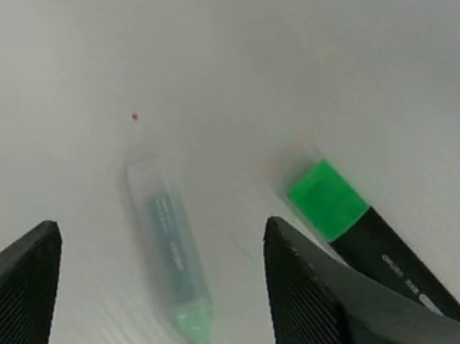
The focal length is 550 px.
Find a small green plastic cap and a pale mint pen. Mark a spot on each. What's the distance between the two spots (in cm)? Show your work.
Small green plastic cap: pixel (322, 195), depth ≈ 26.5 cm
Pale mint pen: pixel (161, 215), depth ≈ 28.4 cm
Difference in the image plane ≈ 7.9 cm
Depth difference = 28.4 - 26.5 = 1.9 cm
Total distance = √(difference in the image plane² + depth difference²) = √(7.9² + 1.9²) = 8.1 cm
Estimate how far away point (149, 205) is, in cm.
28.5
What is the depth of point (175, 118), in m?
0.29
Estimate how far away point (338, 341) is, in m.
0.08
